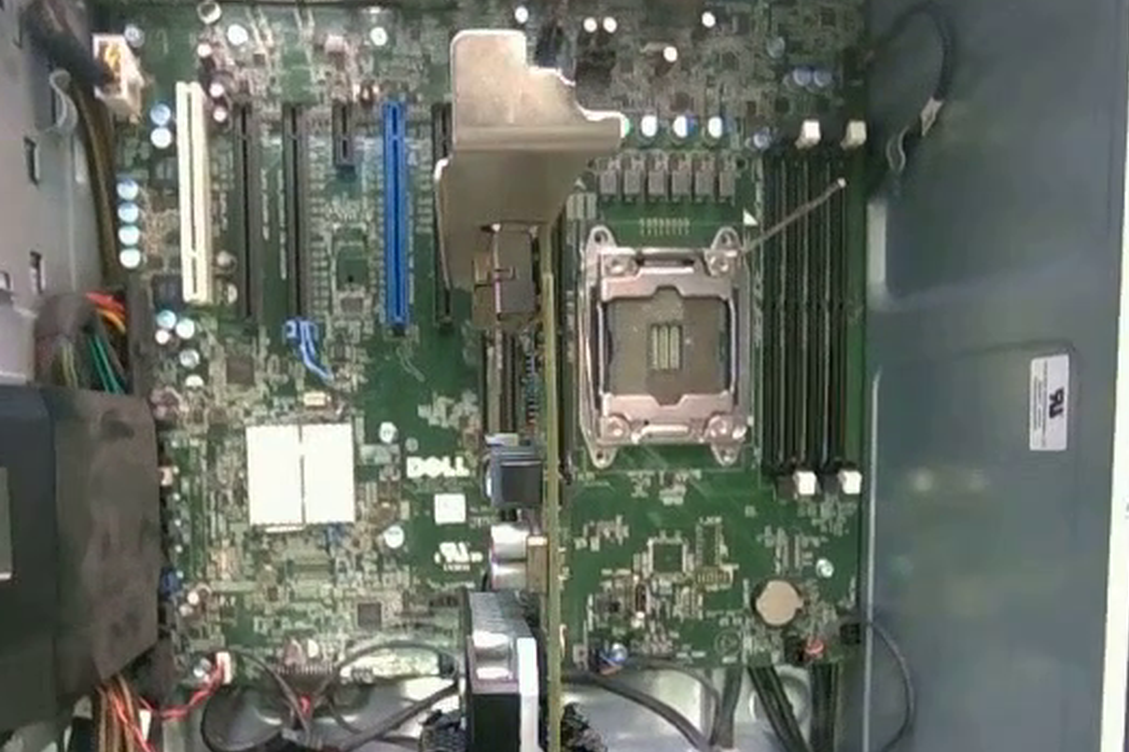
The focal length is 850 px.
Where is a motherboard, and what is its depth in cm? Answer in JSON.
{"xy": [332, 393], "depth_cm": 36.2}
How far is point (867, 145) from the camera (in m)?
0.365
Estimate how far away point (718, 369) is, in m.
0.370
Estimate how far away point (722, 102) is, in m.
0.364
